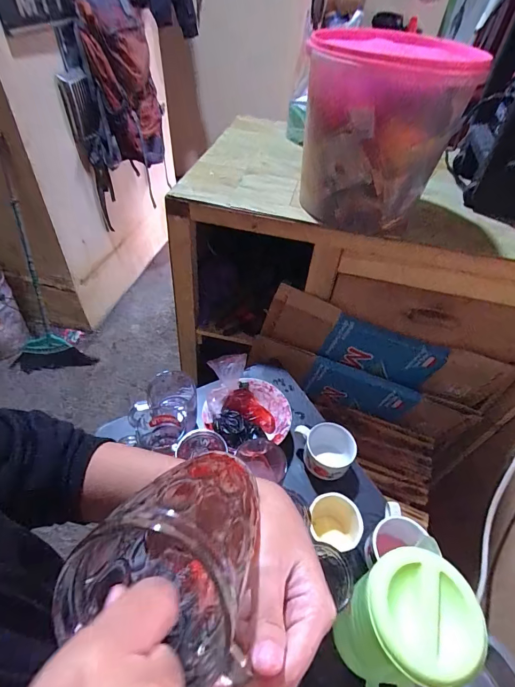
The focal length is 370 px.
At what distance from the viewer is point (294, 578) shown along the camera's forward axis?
21.8cm

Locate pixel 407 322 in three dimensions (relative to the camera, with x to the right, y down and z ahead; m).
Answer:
(0.307, -0.042, 0.749)

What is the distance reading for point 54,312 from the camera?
1.782m

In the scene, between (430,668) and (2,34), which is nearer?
(430,668)

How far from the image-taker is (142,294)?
2038mm

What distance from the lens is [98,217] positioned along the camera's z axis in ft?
5.699

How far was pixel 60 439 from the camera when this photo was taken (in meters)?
0.320

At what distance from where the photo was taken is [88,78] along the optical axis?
1.621m

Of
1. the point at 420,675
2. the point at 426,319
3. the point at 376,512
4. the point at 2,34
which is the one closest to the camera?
the point at 420,675

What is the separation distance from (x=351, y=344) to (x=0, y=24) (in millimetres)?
1669

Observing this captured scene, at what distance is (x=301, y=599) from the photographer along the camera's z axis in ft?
0.688

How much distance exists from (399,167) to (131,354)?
4.875 ft

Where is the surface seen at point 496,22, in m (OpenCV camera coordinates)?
(0.693, -0.934, 1.064)

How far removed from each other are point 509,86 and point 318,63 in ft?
1.674

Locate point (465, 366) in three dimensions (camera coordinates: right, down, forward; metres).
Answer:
(0.446, 0.050, 0.788)

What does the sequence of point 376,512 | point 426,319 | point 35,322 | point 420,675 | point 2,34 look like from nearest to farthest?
point 420,675 < point 376,512 < point 426,319 < point 2,34 < point 35,322

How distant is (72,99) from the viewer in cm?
164.6

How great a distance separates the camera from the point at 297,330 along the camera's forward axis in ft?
2.596

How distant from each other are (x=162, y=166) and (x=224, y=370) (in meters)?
1.508

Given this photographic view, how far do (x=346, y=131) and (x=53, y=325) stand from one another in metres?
1.712

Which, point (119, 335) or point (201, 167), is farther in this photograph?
point (119, 335)

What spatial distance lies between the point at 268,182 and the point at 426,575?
0.697 metres

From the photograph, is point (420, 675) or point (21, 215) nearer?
point (420, 675)
